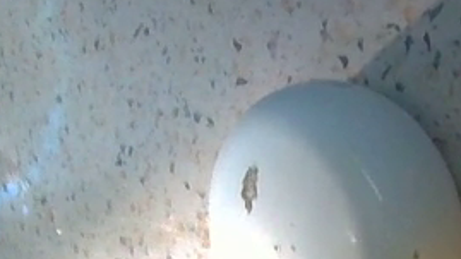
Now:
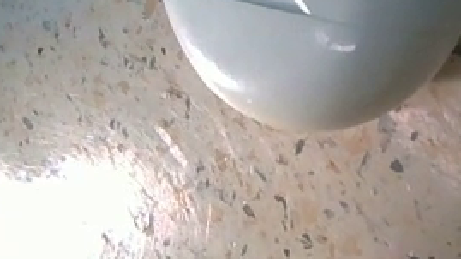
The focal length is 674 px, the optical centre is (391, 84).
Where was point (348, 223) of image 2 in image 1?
out of view
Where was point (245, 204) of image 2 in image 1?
out of view
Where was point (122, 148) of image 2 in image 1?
out of view
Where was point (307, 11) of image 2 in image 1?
out of view
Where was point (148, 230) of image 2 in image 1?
out of view
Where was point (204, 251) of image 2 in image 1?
out of view
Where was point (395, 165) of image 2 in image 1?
out of view
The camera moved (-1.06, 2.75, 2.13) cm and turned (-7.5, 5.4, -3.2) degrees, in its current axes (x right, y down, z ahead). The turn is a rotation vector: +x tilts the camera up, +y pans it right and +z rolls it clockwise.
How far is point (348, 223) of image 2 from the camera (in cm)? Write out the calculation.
In image 1: out of view, so can't triangulate
Depth ≈ 10.6 cm
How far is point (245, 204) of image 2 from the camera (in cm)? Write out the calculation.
In image 1: out of view, so can't triangulate
Depth ≈ 12.0 cm
